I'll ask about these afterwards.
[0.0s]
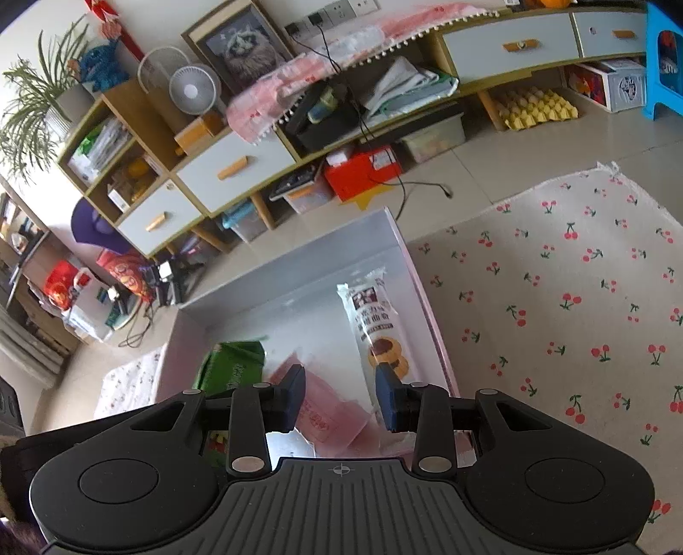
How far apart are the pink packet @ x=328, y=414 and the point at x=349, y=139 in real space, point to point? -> 85.9 centimeters.
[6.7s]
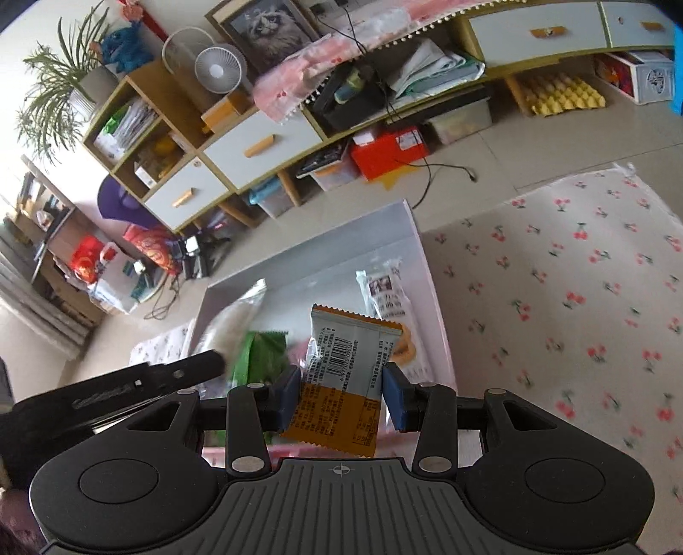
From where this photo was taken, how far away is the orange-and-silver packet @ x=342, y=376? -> 12.5 centimeters.
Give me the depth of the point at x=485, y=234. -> 26.3 centimeters.
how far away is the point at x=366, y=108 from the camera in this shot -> 80.3 centimeters.
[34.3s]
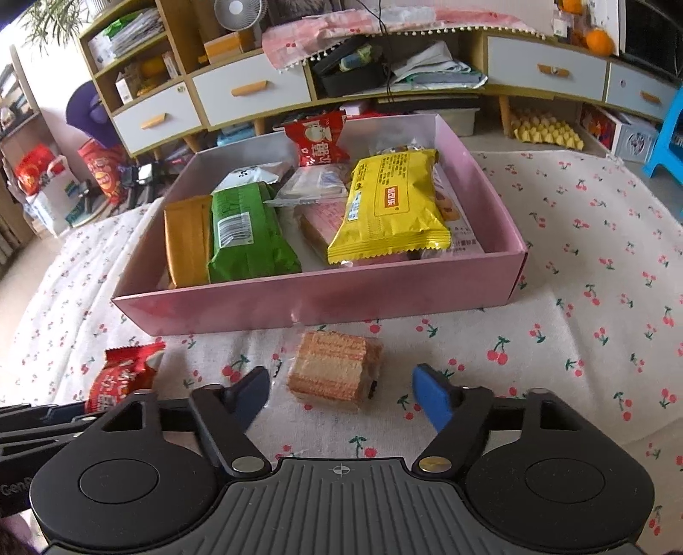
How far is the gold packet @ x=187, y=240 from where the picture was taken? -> 20.7 centimeters.
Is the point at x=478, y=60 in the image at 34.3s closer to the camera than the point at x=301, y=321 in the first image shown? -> No.
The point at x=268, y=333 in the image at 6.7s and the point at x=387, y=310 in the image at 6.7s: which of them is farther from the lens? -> The point at x=268, y=333 in the image at 6.7s.
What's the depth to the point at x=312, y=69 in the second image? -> 72.4 centimeters.
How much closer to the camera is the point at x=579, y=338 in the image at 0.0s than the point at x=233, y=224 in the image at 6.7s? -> 108.7 centimeters.
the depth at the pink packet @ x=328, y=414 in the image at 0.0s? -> 19.1 centimeters.
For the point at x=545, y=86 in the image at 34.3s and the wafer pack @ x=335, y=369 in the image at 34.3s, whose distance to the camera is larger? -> The point at x=545, y=86 in the image at 34.3s.
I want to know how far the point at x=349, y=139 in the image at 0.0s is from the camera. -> 86.4 centimeters.
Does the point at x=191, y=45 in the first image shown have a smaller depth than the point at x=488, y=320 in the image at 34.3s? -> No.
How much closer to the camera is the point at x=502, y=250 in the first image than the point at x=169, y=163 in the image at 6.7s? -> 82.1 centimeters.
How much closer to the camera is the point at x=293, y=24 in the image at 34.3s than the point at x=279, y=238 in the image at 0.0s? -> 37.3 centimeters.
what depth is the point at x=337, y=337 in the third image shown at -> 16.1 centimeters.
